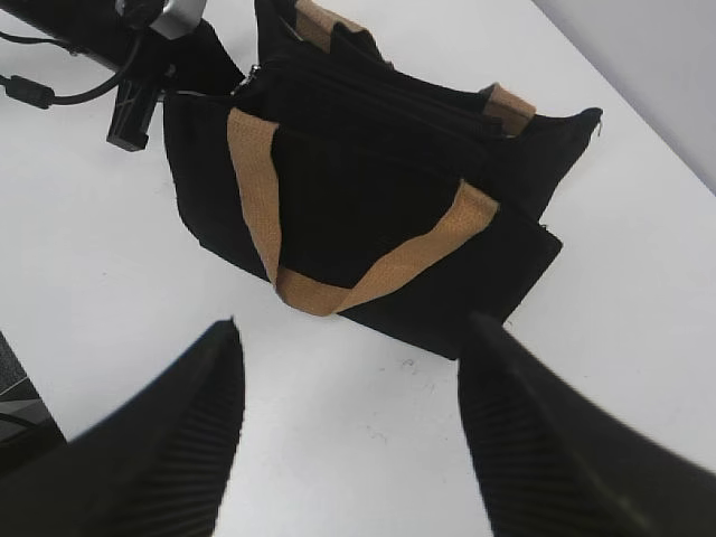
Please verify whether the lens is less than 0.8 meters from the surface at <690, 318>.
a. Yes b. No
Answer:
a
Work out how far the bag at <369, 214> is from the camera's viewpoint.
a. 0.16 meters b. 0.32 meters
Answer:
b
How far is the surface at <278, 160> from the surface at <371, 217>?
a. 0.04 meters b. 0.06 meters
Answer:
b
does the camera sit more than 0.3 meters from the surface at <29, 298>
a. Yes b. No
Answer:
a
